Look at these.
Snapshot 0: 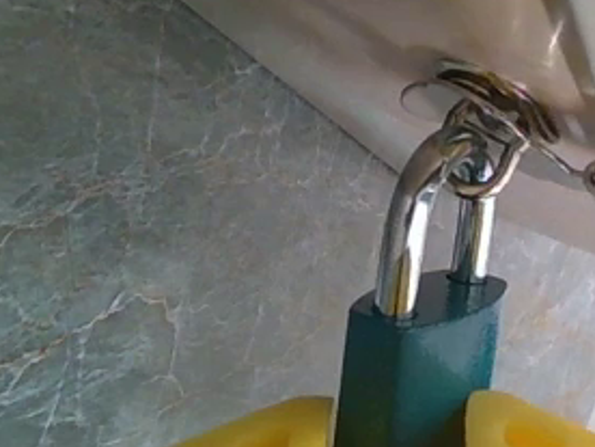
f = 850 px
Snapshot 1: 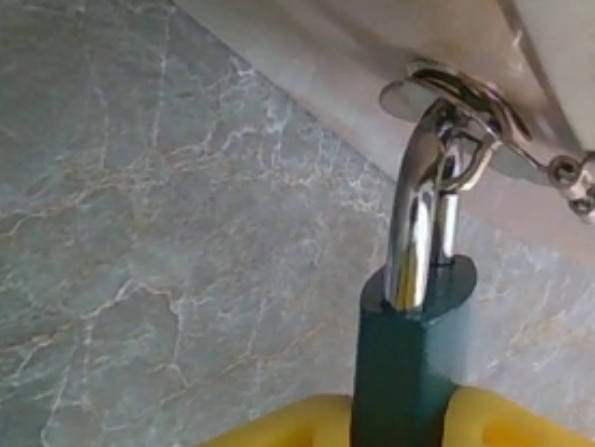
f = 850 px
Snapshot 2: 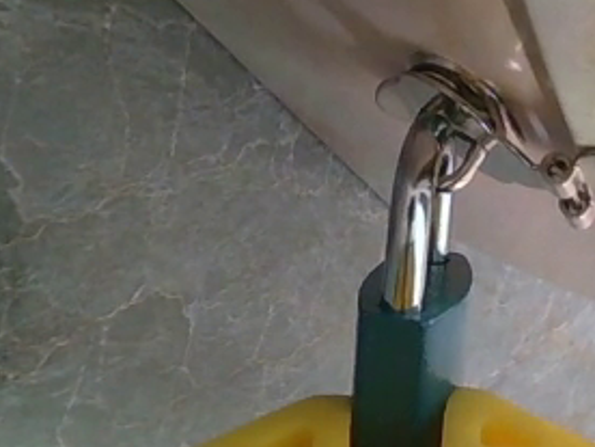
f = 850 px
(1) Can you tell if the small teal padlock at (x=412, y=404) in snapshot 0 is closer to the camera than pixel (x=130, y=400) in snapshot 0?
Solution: yes
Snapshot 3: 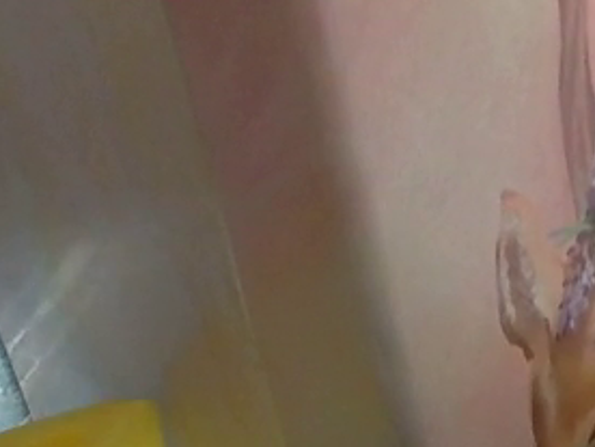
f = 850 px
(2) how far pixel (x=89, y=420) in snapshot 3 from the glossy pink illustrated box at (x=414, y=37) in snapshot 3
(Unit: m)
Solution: 0.054 m
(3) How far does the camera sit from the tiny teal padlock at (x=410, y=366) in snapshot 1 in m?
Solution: 0.083 m
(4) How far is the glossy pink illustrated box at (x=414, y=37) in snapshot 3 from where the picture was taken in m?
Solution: 0.054 m
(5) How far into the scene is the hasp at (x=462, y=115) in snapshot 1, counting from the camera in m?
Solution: 0.086 m
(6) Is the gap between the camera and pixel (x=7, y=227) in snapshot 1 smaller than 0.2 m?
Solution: yes
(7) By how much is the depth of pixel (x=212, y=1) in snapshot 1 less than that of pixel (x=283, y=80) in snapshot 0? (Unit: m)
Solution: 0.029 m
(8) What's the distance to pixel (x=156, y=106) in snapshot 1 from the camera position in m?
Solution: 0.134 m
